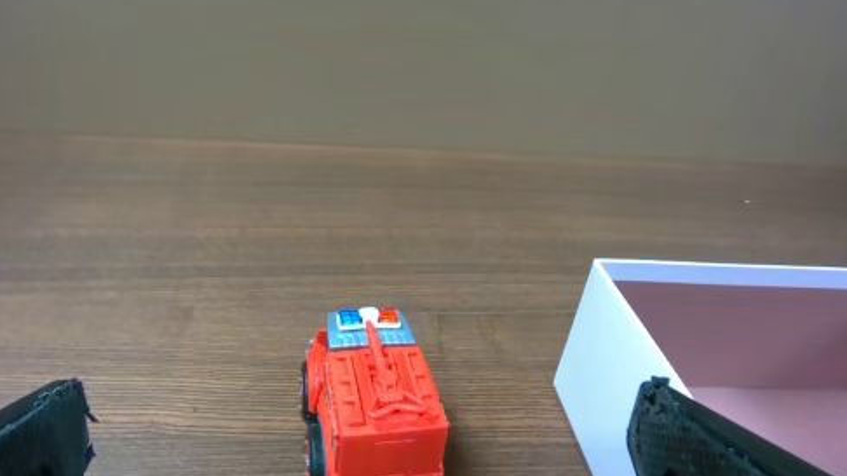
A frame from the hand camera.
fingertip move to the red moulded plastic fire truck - right 0.5cm, down 10.4cm, forward 9.8cm
